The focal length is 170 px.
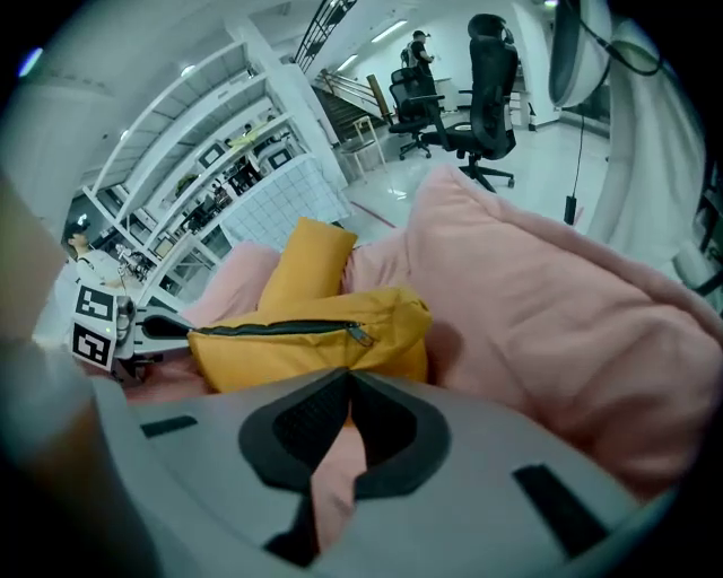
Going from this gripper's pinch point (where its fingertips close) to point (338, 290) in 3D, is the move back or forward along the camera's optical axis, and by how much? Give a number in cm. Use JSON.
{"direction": "forward", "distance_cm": 30.2}

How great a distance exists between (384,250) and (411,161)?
83.59 inches

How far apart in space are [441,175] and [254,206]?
35.25 inches

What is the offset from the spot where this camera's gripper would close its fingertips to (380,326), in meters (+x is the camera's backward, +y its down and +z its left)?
(-0.001, -0.027, -0.025)

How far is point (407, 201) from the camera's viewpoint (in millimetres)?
1298

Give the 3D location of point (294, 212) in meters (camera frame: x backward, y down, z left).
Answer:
(-0.883, -0.418, 0.326)

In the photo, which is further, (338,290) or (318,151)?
(318,151)

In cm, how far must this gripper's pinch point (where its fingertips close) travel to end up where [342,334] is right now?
2.2

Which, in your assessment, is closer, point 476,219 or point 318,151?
point 476,219

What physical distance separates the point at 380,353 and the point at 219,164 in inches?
70.66

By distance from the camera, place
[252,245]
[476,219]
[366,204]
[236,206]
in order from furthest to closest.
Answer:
1. [366,204]
2. [236,206]
3. [252,245]
4. [476,219]

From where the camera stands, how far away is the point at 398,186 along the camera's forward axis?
151.3cm

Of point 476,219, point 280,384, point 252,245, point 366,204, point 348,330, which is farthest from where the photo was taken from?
point 366,204

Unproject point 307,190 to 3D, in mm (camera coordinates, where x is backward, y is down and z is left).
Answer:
(-823, -519, 239)

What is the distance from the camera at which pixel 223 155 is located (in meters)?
0.980

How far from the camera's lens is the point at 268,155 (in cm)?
127.7

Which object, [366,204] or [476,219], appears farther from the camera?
[366,204]

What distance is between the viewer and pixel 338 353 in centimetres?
11.1

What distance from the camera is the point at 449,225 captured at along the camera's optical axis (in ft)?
0.558

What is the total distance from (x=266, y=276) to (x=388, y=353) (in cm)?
41.0

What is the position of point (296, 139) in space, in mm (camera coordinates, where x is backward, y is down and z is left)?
(-1526, -1685, 637)

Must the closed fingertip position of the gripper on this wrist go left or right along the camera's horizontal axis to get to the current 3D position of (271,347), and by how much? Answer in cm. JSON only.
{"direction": "left", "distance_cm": 5.7}

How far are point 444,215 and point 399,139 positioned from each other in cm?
286.6

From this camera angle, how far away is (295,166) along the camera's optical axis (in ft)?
2.388

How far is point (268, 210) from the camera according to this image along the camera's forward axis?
0.820 m

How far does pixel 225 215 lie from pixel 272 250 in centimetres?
58.8

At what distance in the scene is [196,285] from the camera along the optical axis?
5.703 feet
